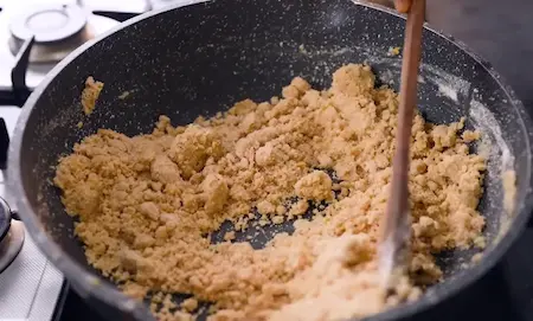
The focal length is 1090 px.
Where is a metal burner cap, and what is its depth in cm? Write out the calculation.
Position in the image: (49, 23)
Edge pixels: (10, 27), (87, 18)
Apparent size = √((87 − 10)² + (27 − 18)²) = 78 px
Real size ≈ 5.4 cm
Distance = focal length × real size / apparent size = 1090 × 5.4 / 78 = 75.5 cm
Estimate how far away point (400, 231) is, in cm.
59.2
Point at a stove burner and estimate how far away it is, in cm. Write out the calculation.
Position in the image: (55, 31)
Edge pixels: (8, 38), (116, 21)
Apparent size = √((116 − 8)² + (38 − 21)²) = 109 px
Real size ≈ 7.5 cm
Distance = focal length × real size / apparent size = 1090 × 7.5 / 109 = 75.0 cm
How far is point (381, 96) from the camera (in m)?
0.704
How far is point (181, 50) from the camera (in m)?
0.715
